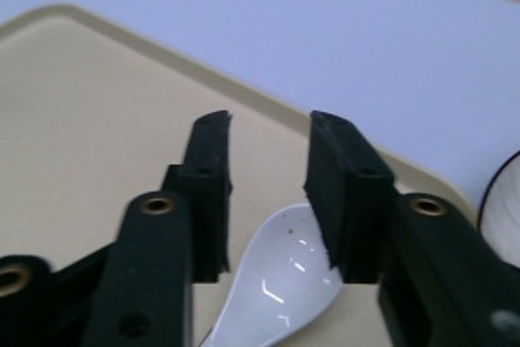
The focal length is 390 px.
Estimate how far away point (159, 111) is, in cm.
26.1
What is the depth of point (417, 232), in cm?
6.3
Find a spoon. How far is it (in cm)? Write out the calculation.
Position in the image: (287, 286)
Edge pixels: (238, 267), (326, 308)
Span in the image = √((326 - 238)² + (308 - 267)²) = 97 px
True span ≈ 4.3 cm
Distance from the camera = focal length × true span / span in the image = 390 × 4.3 / 97 = 17.3 cm
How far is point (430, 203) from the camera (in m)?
0.071
